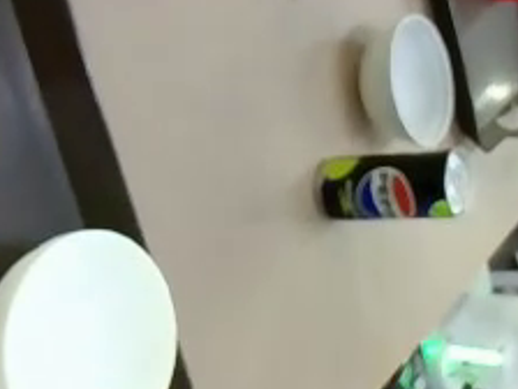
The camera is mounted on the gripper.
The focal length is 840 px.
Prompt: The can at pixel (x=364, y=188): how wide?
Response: About 5 cm, judging by the image.

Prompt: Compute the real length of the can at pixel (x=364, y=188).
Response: I'd guess 12 cm.

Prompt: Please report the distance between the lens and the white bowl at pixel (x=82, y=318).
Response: Around 39 cm.

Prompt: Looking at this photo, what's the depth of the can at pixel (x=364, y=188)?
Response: Estimated at 62 cm.

